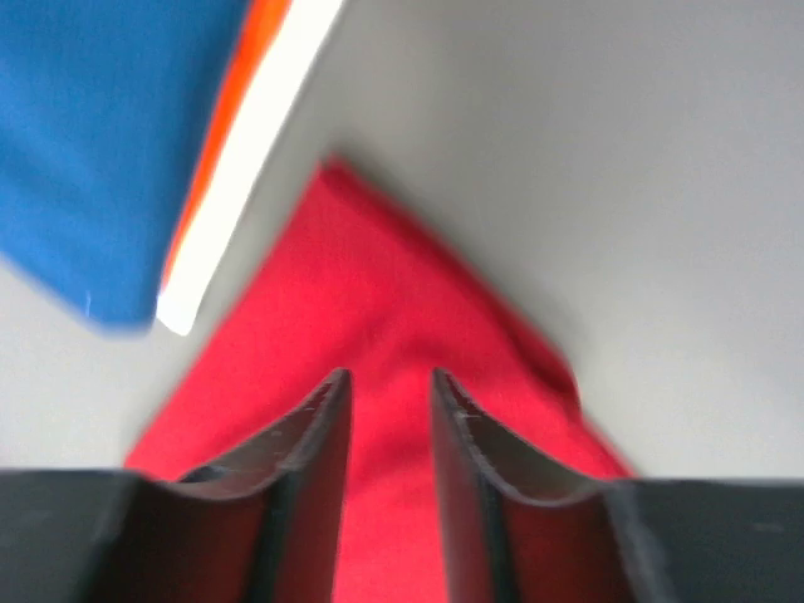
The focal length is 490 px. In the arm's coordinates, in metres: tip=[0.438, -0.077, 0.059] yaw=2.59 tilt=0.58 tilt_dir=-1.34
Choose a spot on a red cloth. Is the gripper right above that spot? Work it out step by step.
Red cloth: at (358, 289)
Going straight down, the gripper lands at: (435, 317)
Offset right in the picture ≈ -0.030 m
Offset up in the picture ≈ 0.006 m
Picture right, in the arm's axes = (cos(yaw), sin(yaw)) = (cos(2.59), sin(2.59)) = (-0.852, 0.524)
Picture up, in the arm's axes = (-sin(yaw), cos(yaw)) = (-0.524, -0.852)
Move = offset right × picture right + offset up × picture up = -0.030 × (-0.852, 0.524) + 0.006 × (-0.524, -0.852) = (0.022, -0.021) m
New position = tip + move = (0.438, -0.077) + (0.022, -0.021) = (0.460, -0.098) m
Distance to move = √(0.022² + (-0.021)²) = 0.030 m
Lined up (within 0.02 m)? 0.030 ≥ 0.02, so no
